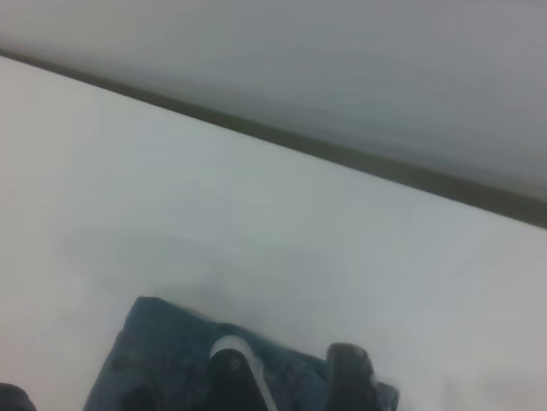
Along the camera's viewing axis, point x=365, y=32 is 46.7 cm out.
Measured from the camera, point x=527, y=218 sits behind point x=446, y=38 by 12.6 cm.
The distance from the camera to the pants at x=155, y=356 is 52.0 cm.
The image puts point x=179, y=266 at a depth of 56.3 cm.
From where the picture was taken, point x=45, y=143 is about 65.1 cm away.
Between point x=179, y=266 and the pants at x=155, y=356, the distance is 8.7 cm.
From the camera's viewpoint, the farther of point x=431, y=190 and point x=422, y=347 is point x=431, y=190.
